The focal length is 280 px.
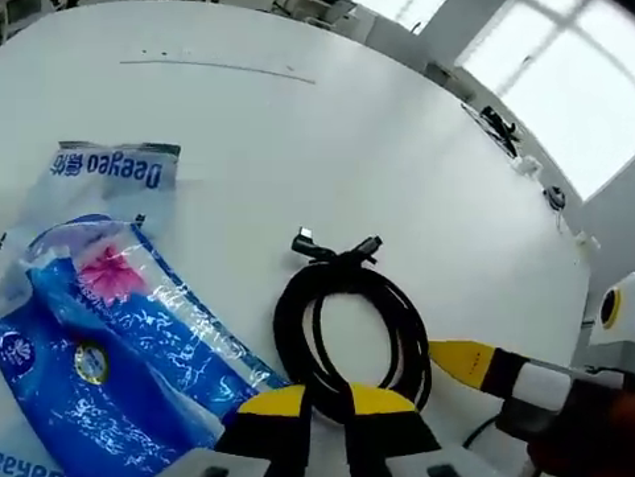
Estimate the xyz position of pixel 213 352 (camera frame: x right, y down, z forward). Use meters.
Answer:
(-0.049, 0.051, 0.115)

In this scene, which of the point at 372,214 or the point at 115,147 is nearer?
the point at 115,147

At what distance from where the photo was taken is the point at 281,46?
0.46m

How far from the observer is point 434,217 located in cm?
30.0

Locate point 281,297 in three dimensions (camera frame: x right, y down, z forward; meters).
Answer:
(-0.020, 0.033, 0.153)

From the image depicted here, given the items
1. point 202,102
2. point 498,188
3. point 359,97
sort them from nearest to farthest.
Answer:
1. point 202,102
2. point 359,97
3. point 498,188

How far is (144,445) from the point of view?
0.233ft

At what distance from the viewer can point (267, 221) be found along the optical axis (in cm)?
19.2

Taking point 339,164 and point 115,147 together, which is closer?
point 115,147

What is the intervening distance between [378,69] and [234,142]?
0.64 m

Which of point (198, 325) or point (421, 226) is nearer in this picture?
point (198, 325)

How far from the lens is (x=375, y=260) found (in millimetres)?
209

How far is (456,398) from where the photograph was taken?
169mm

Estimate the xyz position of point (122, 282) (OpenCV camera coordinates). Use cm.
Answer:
(-9.2, 1.8, 10.7)

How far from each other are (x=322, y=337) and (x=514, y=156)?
1488 mm

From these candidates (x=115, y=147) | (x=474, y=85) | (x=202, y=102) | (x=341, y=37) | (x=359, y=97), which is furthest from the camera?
(x=474, y=85)

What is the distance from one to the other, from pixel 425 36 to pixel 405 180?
10.361 feet

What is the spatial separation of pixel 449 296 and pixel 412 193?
0.420 feet

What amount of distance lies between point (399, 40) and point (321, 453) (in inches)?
70.80

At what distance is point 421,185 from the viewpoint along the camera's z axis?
0.33 metres

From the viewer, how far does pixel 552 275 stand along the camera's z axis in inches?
17.52

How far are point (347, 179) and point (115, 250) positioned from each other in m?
0.21

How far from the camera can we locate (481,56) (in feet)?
6.25
